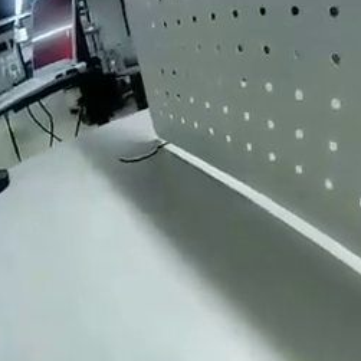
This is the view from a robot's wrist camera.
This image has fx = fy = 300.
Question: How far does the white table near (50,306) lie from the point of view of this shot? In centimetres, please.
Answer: ~19.0 centimetres

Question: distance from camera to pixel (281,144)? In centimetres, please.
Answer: ~19.8 centimetres

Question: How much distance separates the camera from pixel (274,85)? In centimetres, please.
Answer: ~18.2 centimetres

